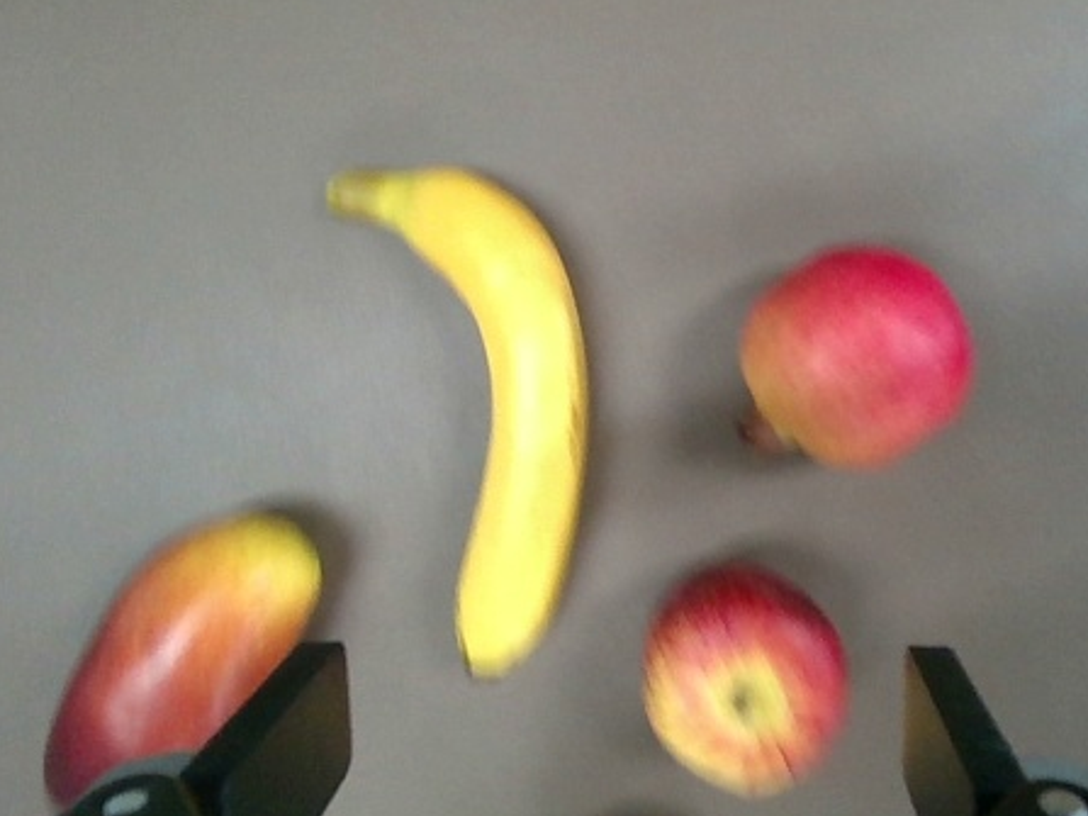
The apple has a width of 2.8 inches.
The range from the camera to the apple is 12.1 inches.
